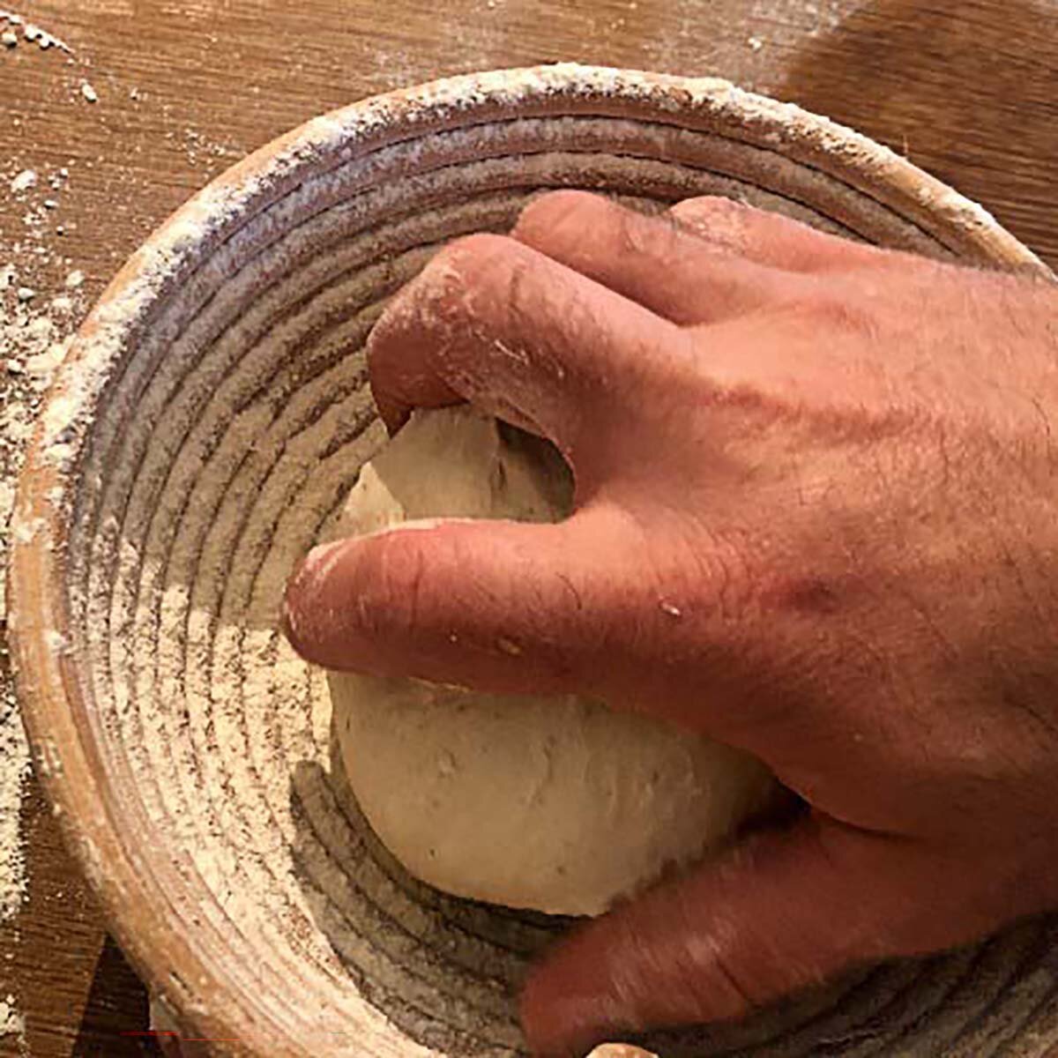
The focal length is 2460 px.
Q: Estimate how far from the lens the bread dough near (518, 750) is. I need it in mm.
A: 468 mm
